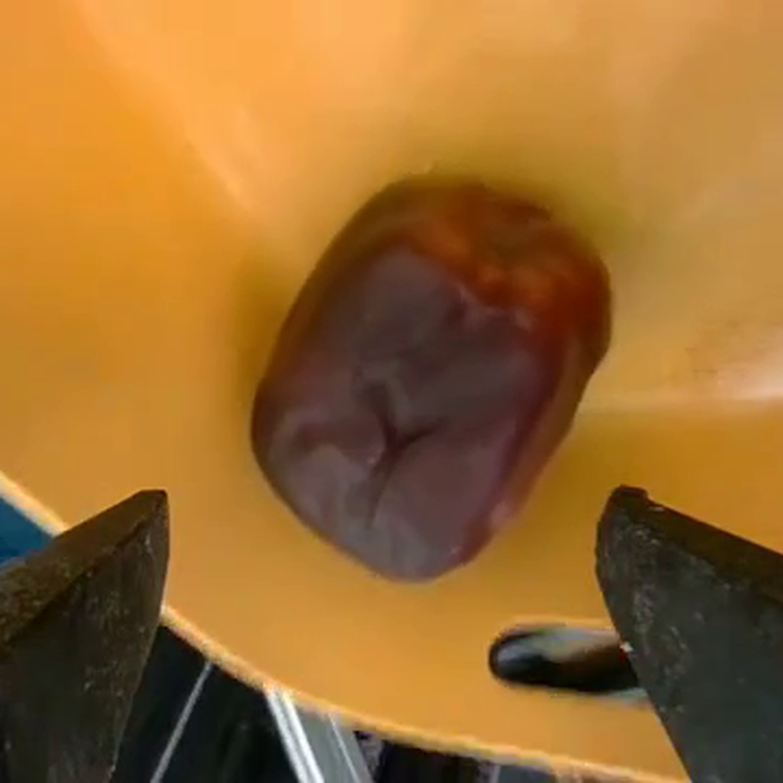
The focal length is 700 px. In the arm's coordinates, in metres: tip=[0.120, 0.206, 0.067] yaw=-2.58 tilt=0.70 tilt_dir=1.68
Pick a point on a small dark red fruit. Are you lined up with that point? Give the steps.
Small dark red fruit: at (431, 407)
Going straight down, the gripper lands at: (430, 365)
Error right in the picture ≈ 0.003 m
Error up in the picture ≈ -0.008 m
Picture right, in the arm's axes = (cos(yaw), sin(yaw)) = (cos(-2.58), sin(-2.58)) = (-0.846, -0.533)
Picture up, in the arm's axes = (-sin(yaw), cos(yaw)) = (0.533, -0.846)
Move = error right × picture right + error up × picture up = 0.003 × (-0.846, -0.533) + (-0.008) × (0.533, -0.846) = (-0.007, 0.005) m
New position = tip + move = (0.120, 0.206) + (-0.007, 0.005) = (0.113, 0.211) m
Length of the move = √((-0.007)² + 0.005²) = 0.009 m
Lined up (within 0.02 m)? 0.009 < 0.02, so yes
